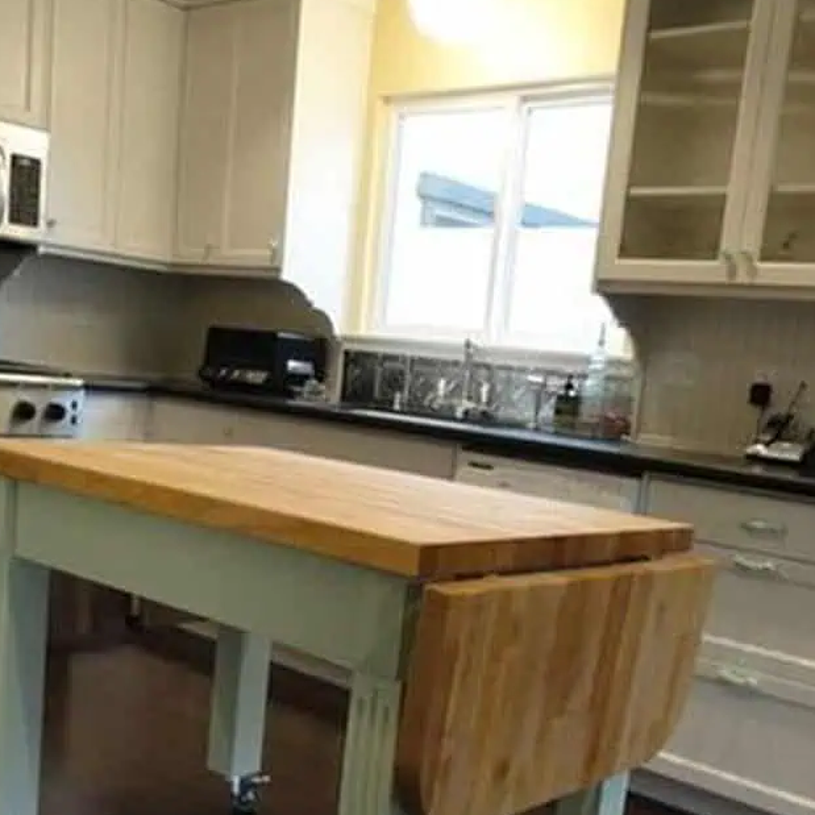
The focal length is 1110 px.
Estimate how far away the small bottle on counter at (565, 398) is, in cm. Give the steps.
Edges: (569, 374), (566, 428)
Actual span ≈ 18.2 cm
Span in pixels = √((569 - 566)² + (428 - 374)²) = 54 px
Distance = focal length · actual span / span in pixels = 1110 · 18.2 / 54 = 374.1 cm
